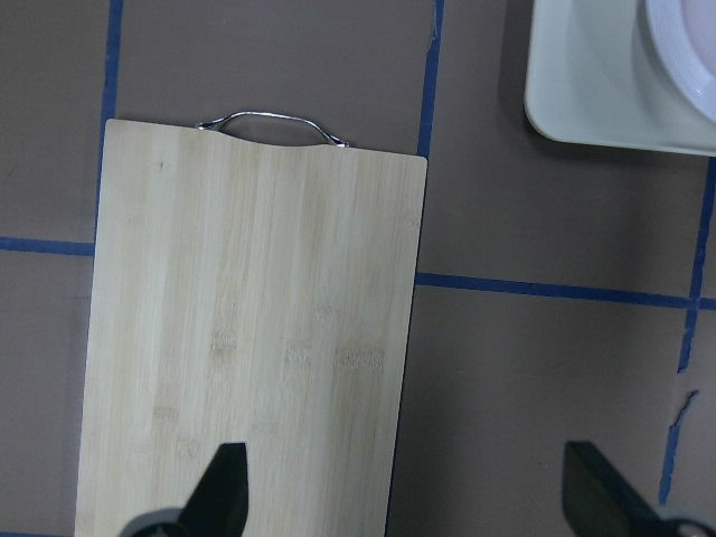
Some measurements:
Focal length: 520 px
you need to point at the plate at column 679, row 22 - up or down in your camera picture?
up

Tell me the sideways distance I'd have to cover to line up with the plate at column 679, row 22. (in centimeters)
right by 24.1 centimetres

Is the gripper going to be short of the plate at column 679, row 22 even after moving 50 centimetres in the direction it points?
nope

